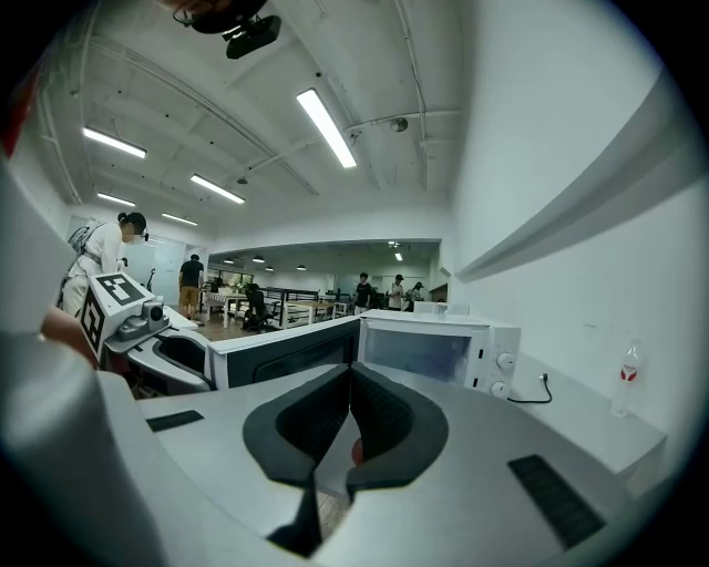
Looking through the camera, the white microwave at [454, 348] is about 0.46 meters away.
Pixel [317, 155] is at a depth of 2.42 meters.
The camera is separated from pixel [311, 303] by 3.54 meters.
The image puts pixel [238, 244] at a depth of 4.57 meters.
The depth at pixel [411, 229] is 2.83 meters.
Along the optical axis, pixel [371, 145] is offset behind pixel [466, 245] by 0.28 meters.
